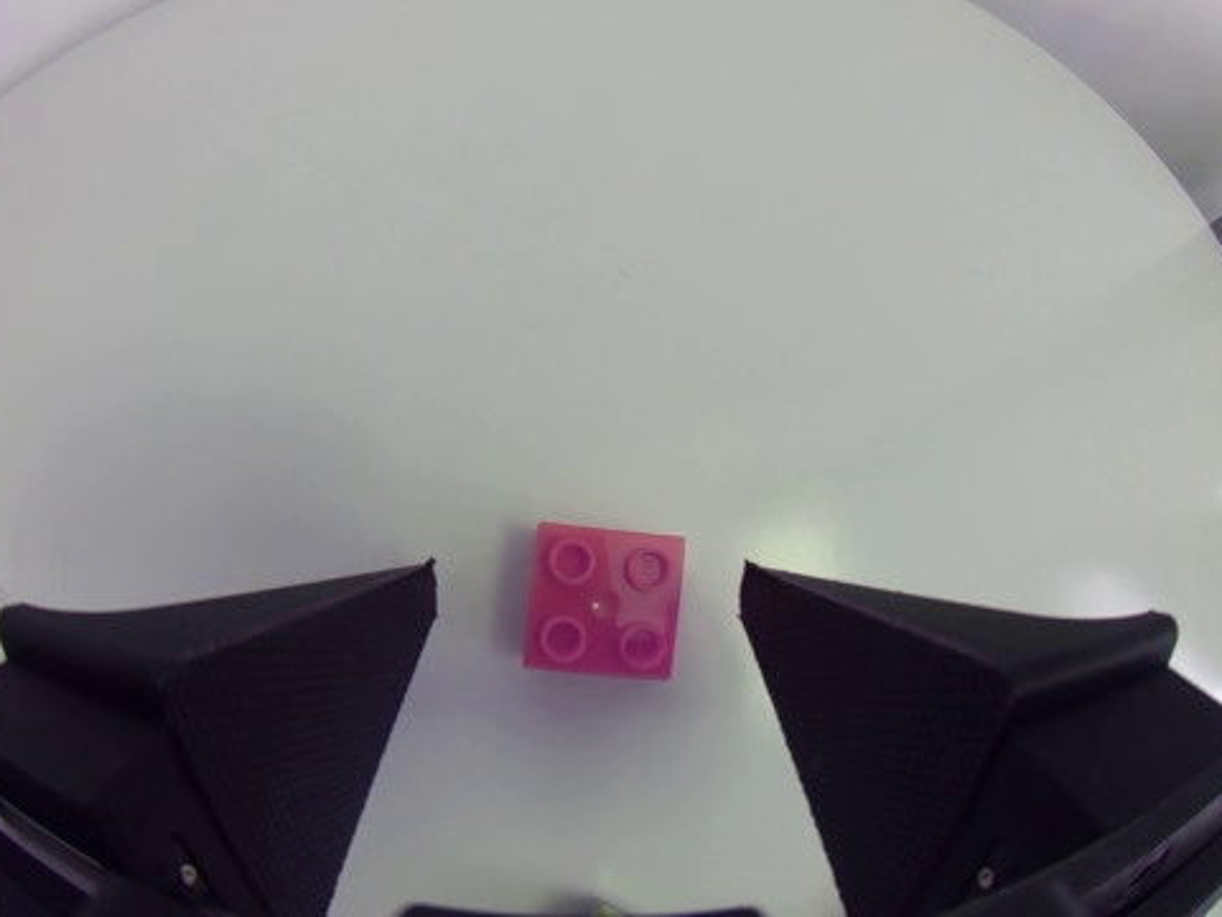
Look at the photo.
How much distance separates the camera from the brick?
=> 0.114 m
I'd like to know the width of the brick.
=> 0.031 m
